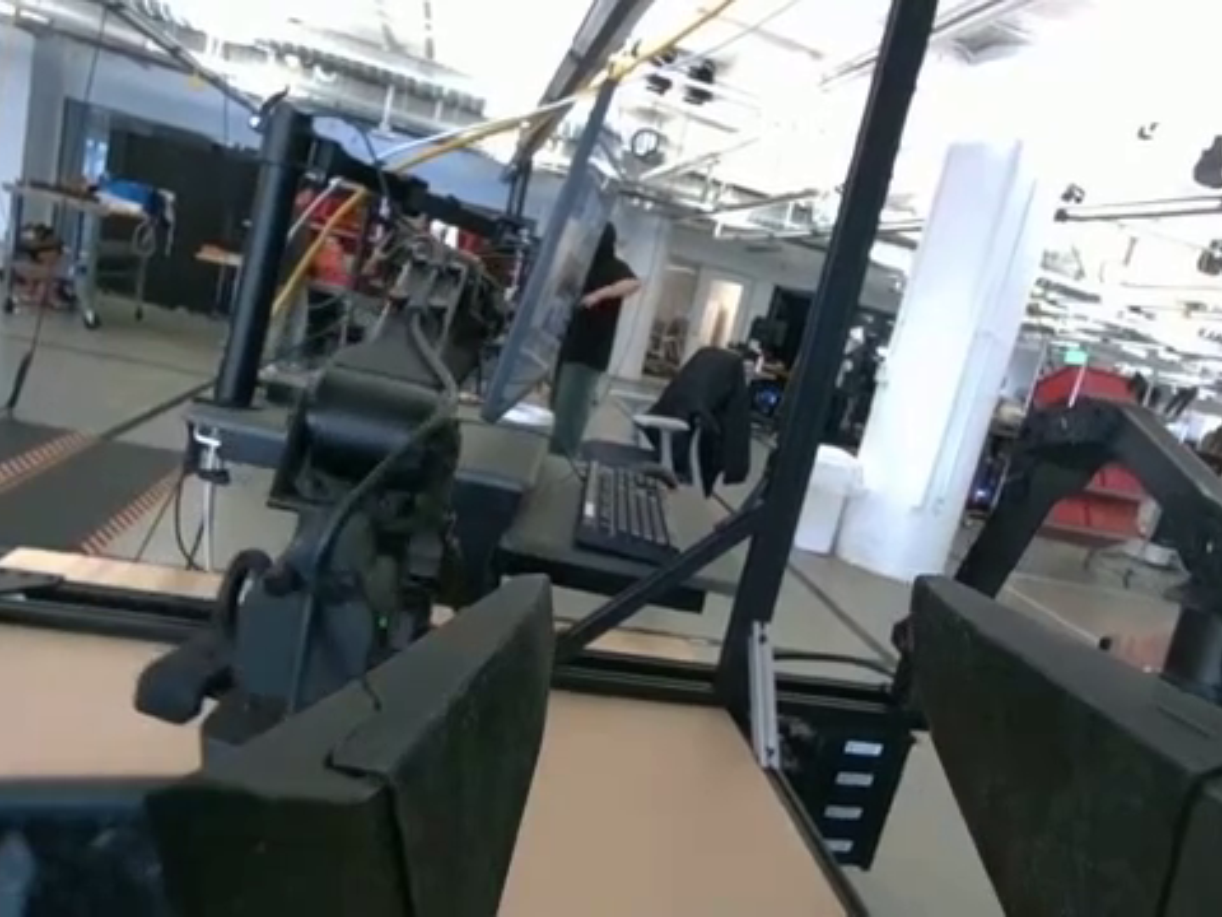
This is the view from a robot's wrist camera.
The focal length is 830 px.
the white pillar at pixel (976, 258) real width - 0.6 metres
length of the white pillar at pixel (976, 258) - 2.2 metres
